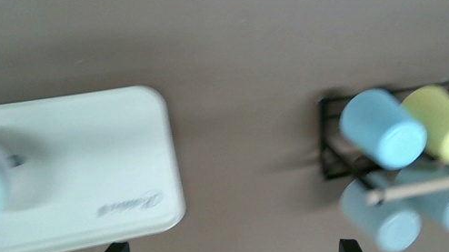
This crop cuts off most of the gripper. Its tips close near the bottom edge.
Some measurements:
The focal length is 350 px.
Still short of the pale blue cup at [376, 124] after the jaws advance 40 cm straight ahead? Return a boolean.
false
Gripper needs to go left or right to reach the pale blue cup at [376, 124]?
right
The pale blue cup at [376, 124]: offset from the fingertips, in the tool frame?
right: 14.3 cm, up: 3.0 cm and forward: 23.9 cm
